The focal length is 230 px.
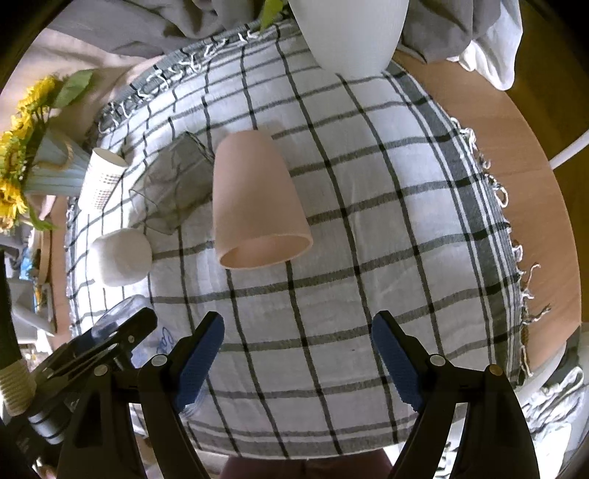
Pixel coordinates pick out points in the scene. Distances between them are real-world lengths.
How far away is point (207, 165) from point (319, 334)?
184 millimetres

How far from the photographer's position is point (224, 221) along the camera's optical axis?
5.87 inches

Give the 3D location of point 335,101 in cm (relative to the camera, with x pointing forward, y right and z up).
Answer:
(21.7, 4.4, 17.4)

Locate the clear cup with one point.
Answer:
(122, 313)

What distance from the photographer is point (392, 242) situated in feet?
0.616

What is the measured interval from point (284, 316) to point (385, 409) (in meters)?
0.137

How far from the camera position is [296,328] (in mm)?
195

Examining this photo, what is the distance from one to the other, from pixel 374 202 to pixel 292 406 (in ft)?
0.686

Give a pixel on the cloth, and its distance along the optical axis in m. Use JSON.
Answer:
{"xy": [368, 258], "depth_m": 0.190}

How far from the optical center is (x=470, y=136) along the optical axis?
0.572 ft

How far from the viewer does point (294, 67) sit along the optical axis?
0.236 m

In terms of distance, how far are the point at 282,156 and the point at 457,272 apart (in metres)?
0.207

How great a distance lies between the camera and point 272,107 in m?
0.232

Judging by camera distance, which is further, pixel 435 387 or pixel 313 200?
pixel 313 200

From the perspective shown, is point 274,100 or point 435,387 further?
point 274,100

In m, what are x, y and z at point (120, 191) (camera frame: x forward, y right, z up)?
(0.268, -0.279, 0.098)

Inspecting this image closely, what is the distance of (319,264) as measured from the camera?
0.198 meters

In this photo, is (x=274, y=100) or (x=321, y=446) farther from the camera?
(x=274, y=100)

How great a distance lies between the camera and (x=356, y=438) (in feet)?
0.548
